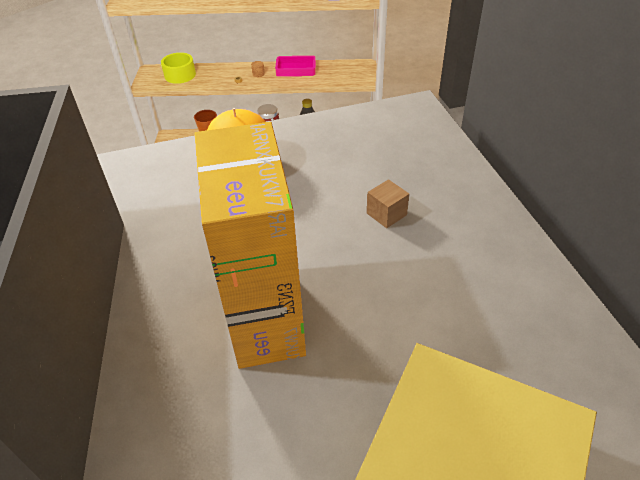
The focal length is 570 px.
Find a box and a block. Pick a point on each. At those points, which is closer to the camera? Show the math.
Box: pixel (251, 241), depth ≈ 37.8 cm
Block: pixel (387, 203), depth ≈ 57.8 cm
Depths: 37.8 < 57.8
Closer: box
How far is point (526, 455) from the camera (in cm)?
33.9
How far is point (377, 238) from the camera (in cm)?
58.7
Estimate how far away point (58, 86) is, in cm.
48.8
